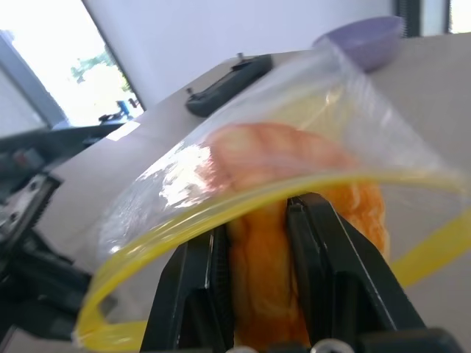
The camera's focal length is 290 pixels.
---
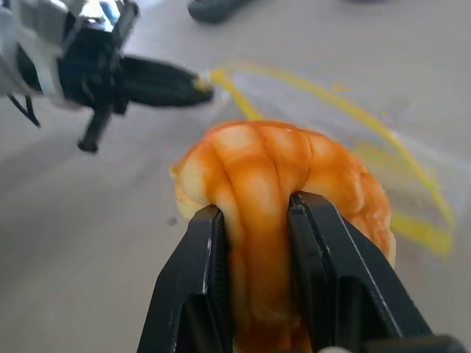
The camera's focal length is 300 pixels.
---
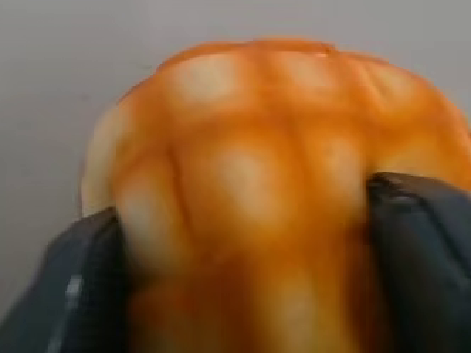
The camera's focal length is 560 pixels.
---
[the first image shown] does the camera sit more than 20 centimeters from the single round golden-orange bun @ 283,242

No

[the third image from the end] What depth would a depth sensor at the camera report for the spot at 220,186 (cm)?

8

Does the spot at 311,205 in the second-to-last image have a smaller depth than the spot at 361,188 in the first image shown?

Yes

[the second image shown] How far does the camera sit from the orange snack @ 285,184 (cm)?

8

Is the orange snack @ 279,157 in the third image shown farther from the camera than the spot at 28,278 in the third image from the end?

No

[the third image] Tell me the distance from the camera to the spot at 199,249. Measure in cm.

8

